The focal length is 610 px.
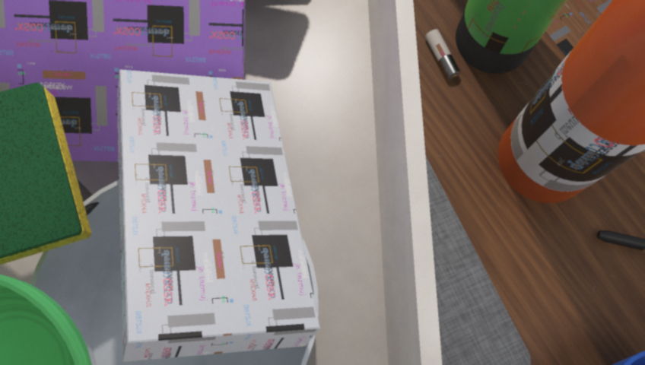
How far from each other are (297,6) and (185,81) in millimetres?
222

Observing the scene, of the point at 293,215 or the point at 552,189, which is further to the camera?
the point at 552,189

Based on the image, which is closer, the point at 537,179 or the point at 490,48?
the point at 537,179

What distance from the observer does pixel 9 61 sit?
0.481m

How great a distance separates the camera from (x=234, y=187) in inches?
15.74

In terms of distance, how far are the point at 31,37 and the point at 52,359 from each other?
0.815 ft

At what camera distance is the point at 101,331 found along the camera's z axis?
521 mm

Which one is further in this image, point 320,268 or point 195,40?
point 320,268

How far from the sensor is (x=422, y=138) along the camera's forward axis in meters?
0.402

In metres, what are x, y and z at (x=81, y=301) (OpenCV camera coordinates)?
(-0.198, 0.098, 0.503)

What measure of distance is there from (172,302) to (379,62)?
29.3cm

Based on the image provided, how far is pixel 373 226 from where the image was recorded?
555 mm

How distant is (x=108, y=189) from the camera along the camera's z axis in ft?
1.453

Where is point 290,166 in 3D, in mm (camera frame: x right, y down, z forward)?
(-29, -15, 570)

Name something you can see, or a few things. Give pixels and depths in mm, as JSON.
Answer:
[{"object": "battery", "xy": [443, 54], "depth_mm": 594}]

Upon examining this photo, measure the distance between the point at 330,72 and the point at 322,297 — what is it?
218 millimetres

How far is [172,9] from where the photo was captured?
1.589ft

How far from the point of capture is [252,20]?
61.4 centimetres
